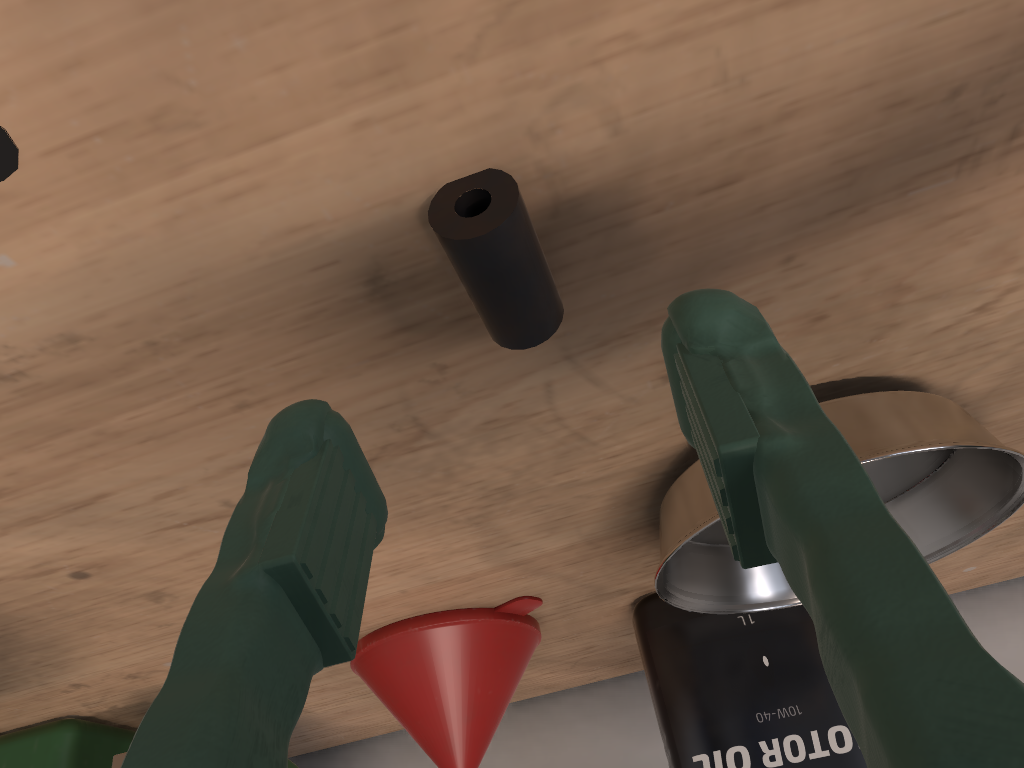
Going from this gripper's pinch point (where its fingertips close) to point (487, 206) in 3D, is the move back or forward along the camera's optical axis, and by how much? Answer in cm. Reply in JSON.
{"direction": "forward", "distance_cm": 4.3}

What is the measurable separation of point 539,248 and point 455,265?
21 millimetres

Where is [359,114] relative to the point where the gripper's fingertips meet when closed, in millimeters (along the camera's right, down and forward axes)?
(-33, -64, 25)

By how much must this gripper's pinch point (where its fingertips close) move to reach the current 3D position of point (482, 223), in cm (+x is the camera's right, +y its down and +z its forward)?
(-0.7, -4.2, 3.2)

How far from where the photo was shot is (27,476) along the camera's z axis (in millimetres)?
247

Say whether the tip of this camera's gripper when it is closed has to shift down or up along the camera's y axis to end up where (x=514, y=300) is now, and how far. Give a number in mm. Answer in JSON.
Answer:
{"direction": "up", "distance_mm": 27}

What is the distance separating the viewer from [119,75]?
14.5cm

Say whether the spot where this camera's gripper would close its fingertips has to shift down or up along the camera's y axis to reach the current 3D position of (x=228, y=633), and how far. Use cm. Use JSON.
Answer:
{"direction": "down", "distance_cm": 2.5}

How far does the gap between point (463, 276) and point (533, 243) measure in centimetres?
1.8

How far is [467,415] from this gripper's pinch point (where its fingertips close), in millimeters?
126

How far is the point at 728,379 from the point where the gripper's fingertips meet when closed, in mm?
42

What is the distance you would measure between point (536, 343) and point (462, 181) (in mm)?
47

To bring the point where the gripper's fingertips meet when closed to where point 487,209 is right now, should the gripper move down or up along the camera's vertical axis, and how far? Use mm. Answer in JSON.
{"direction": "up", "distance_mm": 46}

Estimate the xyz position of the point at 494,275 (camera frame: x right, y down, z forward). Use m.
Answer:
(-0.004, -0.025, 0.177)

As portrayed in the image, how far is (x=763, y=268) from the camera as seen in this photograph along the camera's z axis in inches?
8.77

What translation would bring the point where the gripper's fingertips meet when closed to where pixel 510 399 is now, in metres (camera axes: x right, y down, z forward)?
(-0.001, -0.002, 0.121)

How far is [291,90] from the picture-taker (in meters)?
0.15

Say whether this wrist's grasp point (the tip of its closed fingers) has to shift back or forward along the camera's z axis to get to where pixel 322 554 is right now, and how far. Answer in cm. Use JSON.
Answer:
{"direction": "back", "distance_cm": 2.4}

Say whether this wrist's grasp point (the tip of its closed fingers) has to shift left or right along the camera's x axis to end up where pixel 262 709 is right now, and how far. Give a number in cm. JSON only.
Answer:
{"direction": "left", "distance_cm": 3.2}

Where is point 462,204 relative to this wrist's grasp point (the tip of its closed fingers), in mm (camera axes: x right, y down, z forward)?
(-12, -49, 41)
